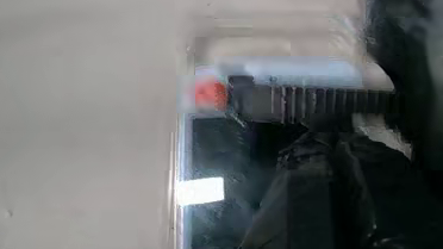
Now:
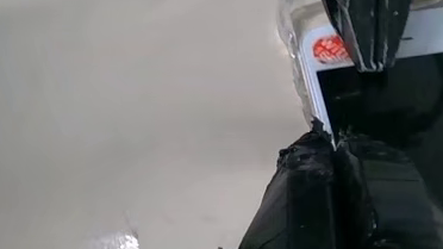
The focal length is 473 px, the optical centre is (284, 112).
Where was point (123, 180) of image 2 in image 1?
out of view
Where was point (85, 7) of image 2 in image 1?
out of view
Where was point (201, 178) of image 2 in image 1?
[66, 176]
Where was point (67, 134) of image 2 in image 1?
out of view
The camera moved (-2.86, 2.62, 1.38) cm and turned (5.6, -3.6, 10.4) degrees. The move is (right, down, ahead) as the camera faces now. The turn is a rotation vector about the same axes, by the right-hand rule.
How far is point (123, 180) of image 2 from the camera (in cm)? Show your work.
Same point in image 1: out of view, so can't triangulate
Depth by eye ≈ 12.9 cm
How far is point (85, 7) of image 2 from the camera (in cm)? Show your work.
Same point in image 1: out of view, so can't triangulate
Depth by eye ≈ 15.3 cm
